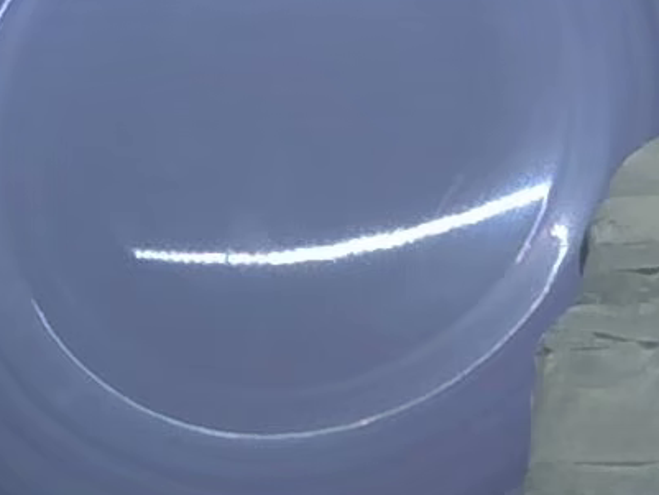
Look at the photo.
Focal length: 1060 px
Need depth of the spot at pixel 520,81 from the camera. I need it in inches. 8.6 inches from the camera.
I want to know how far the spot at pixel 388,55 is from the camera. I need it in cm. Estimated at 23.1 centimetres.
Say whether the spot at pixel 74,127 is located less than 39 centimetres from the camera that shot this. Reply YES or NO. YES
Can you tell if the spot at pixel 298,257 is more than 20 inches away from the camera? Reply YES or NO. NO
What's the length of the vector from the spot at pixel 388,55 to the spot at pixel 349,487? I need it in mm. Around 90 millimetres, point to point.
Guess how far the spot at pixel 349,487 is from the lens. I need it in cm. Roughly 20.4 centimetres.
